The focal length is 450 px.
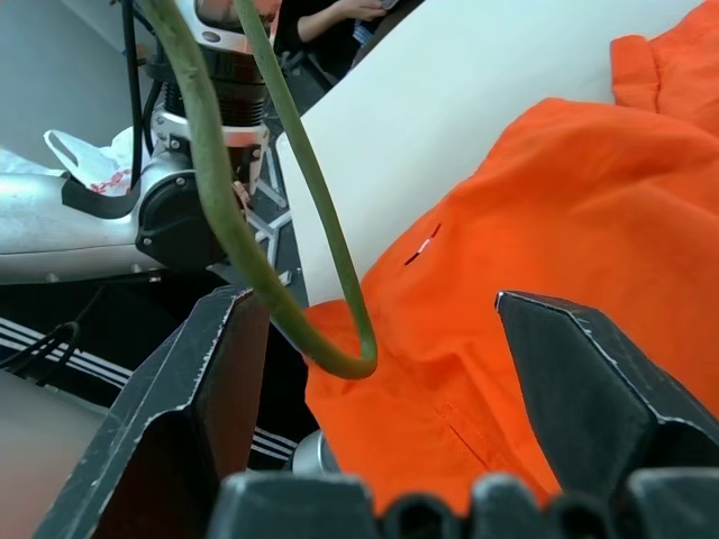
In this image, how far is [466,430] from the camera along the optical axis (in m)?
0.209

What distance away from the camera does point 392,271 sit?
0.305 metres

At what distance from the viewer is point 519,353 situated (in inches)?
3.69

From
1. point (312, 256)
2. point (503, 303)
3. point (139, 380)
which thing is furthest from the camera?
point (312, 256)

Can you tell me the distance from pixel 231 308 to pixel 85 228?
0.251 m

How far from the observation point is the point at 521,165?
0.835 ft

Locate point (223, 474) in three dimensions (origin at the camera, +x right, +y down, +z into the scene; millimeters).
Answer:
(-19, 31, 65)

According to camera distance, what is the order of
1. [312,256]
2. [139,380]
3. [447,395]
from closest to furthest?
[139,380] < [447,395] < [312,256]

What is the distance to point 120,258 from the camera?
0.286 metres

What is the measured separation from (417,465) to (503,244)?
13.3 cm

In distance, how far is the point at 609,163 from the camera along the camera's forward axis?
0.228 meters

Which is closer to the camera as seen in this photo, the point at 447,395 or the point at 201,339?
the point at 201,339

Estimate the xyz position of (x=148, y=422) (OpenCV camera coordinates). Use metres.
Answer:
(-0.026, 0.020, 0.056)

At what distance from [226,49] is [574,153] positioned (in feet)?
0.643

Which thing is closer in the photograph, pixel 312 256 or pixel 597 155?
pixel 597 155

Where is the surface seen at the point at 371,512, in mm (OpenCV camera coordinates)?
(2, 27, 48)

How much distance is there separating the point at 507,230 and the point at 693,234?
9.5cm

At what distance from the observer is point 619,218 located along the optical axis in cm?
22.2

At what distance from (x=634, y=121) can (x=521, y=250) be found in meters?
0.084

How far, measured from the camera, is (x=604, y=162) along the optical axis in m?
0.229

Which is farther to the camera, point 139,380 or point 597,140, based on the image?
point 597,140

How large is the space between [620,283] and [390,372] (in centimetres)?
12.7

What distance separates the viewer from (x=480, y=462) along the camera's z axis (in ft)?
0.645
